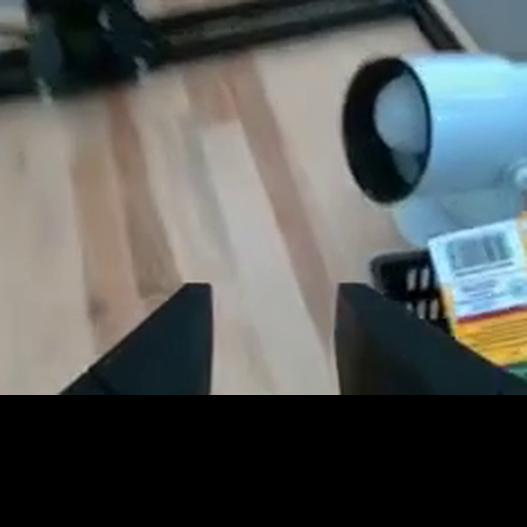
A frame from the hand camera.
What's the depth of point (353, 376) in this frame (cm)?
Approx. 9.7cm.

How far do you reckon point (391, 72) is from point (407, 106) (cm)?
Approx. 2.9cm.

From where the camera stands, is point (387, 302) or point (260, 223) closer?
Point (387, 302).

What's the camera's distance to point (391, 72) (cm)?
Approx. 54.6cm.

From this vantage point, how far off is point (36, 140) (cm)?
Approx. 73.2cm.

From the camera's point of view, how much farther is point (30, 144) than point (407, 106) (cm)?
Approx. 19.1cm.

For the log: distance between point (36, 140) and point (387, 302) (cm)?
Approx. 68.5cm.

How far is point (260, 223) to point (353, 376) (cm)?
Approx. 55.9cm.

